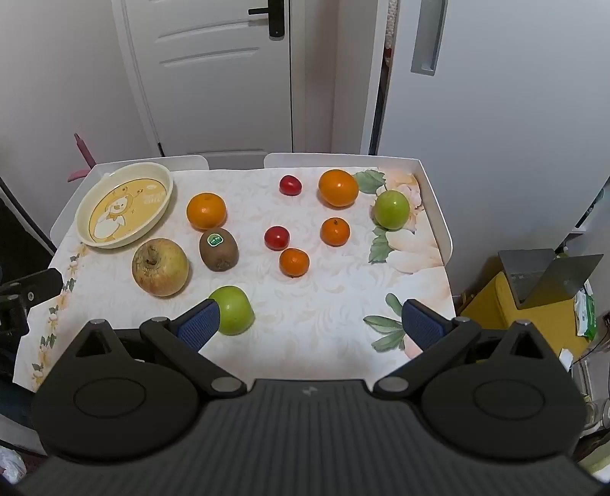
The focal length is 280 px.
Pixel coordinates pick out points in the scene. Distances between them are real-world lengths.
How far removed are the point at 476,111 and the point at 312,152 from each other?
1072mm

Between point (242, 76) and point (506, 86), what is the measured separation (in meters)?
1.081

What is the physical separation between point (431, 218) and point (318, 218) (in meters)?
0.173

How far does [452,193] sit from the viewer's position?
2.011ft

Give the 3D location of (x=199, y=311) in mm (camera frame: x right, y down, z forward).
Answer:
(-46, 32, 111)

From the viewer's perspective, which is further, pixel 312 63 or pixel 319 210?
pixel 312 63

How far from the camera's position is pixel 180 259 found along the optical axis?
1.021 ft

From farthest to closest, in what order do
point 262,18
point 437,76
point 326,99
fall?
1. point 326,99
2. point 262,18
3. point 437,76

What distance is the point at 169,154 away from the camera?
56.43 inches

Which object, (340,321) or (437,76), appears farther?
(437,76)

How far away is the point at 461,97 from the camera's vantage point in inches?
16.82

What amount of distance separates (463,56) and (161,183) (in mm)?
577

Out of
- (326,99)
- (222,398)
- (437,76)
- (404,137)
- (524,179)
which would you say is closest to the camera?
(222,398)

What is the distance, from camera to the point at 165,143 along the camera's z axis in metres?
1.376

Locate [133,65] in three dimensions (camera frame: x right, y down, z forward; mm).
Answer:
(-840, -820, 985)

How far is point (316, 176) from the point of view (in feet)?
1.547

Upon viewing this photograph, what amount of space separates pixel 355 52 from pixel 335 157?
296 mm

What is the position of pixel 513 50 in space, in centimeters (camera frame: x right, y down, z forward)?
(37.4, -33.9, 32.9)

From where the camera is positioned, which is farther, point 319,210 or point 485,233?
point 485,233

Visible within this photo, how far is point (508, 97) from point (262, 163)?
128.8 cm

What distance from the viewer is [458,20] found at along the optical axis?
31.2 centimetres

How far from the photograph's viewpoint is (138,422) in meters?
0.039

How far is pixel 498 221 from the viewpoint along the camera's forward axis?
69.0 centimetres
